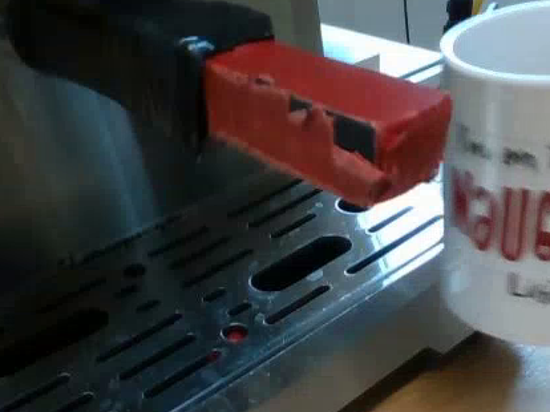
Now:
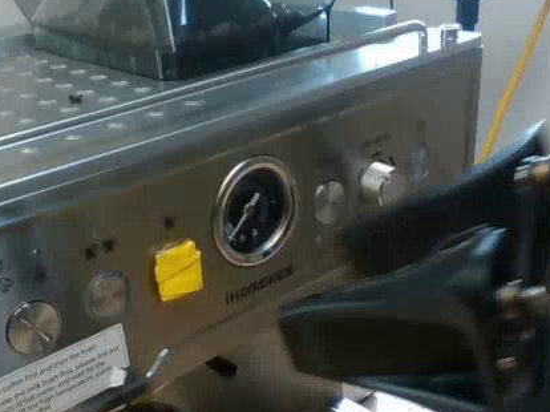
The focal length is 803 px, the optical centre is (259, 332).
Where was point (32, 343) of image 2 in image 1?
out of view
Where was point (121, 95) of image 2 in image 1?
out of view
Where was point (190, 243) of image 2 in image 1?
out of view
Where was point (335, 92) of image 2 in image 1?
out of view
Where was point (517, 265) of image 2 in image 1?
out of view
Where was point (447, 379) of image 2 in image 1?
out of view
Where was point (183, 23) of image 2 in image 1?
out of view
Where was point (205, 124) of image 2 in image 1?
out of view
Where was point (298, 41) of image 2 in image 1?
out of view
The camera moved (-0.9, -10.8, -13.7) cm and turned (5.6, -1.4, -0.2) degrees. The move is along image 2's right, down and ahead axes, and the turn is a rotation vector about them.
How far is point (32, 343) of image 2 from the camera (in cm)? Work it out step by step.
Match in image 1: out of view, so can't triangulate
Depth by eye ≈ 27.9 cm
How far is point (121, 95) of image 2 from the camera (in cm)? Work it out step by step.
Match in image 1: out of view, so can't triangulate
Depth by eye ≈ 34.1 cm
